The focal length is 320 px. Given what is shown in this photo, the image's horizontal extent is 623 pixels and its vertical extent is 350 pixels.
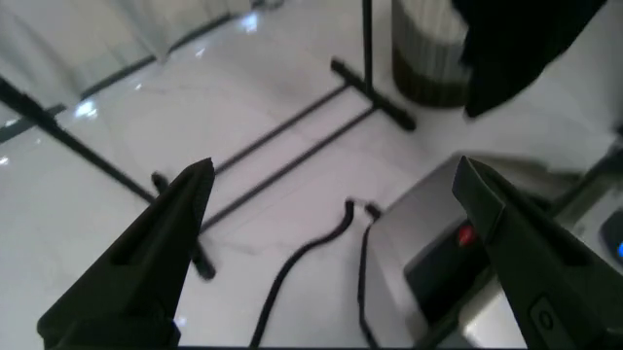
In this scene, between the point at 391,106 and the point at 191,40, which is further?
the point at 191,40

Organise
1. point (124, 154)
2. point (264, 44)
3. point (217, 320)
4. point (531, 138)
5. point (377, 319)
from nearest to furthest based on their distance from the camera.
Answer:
point (377, 319) → point (217, 320) → point (531, 138) → point (124, 154) → point (264, 44)

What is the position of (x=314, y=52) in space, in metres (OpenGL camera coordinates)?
(0.023, 0.475, -1.208)

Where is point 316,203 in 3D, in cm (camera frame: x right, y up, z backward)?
(2.2, -7.6, -88.1)

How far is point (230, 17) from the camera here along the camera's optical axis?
1.383 m

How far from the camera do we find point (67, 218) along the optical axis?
1004 millimetres

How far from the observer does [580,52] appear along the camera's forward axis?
0.990 metres

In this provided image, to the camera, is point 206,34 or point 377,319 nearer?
point 377,319

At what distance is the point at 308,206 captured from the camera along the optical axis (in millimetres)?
882

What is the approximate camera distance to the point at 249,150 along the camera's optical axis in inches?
39.99

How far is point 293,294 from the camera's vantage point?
2.520ft

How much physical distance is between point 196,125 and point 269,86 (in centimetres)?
29.9

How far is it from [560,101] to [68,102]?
5.693 feet

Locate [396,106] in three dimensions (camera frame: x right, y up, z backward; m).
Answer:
(0.271, 0.217, -0.974)

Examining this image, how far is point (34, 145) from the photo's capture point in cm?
119.9

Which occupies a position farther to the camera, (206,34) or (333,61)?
(206,34)

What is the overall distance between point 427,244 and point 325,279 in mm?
323

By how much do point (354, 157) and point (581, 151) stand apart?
605 millimetres

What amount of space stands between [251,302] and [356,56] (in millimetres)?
907

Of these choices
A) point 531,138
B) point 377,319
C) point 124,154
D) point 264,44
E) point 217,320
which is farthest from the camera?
point 264,44

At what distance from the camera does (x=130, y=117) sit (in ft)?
3.931

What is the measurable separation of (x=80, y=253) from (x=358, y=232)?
0.821 m

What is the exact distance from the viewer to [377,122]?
3.249ft
